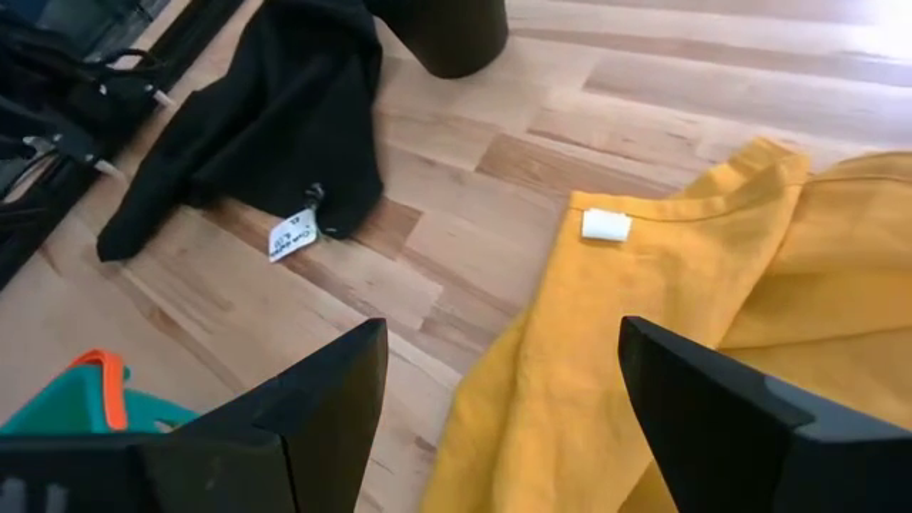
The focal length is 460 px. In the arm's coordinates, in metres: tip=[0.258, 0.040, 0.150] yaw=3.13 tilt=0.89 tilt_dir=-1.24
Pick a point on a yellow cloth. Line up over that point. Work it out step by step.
Yellow cloth: at (684, 314)
Where the gripper would land: (600, 415)
Error right in the image ≈ 0.048 m
Error up in the image ≈ 0.047 m
Image right, in the arm's axes = (cos(yaw), sin(yaw)) = (cos(3.13), sin(3.13)) = (-1.000, 0.012)
Image up, in the arm's axes = (-sin(yaw), cos(yaw)) = (-0.012, -1.000)
Move = error right × image right + error up × image up = 0.048 × (-1.000, 0.012) + 0.047 × (-0.012, -1.000) = (-0.049, -0.046) m
Goal = tip + move = (0.258, 0.040) + (-0.049, -0.046) = (0.209, -0.006) m
Length of the move = √((-0.049)² + (-0.046)²) = 0.067 m
Lined up before the move (within 0.02 m)? 0.067 ≥ 0.02, so no
